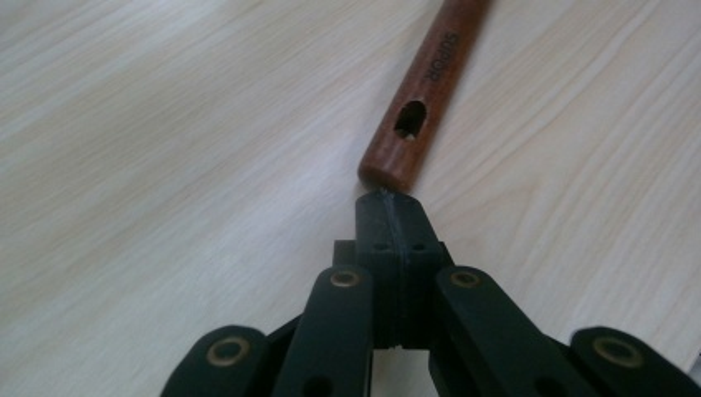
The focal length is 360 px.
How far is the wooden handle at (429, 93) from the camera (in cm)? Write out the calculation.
Actual size ≈ 1.7 cm
Edge pixels: (403, 80), (447, 102)
Apparent size = √((447 - 403)² + (102 - 80)²) = 49 px
Distance = focal length · actual size / apparent size = 360 · 1.7 / 49 = 12.5 cm
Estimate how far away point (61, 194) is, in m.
0.110
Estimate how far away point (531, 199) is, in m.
0.124
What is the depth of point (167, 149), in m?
0.118
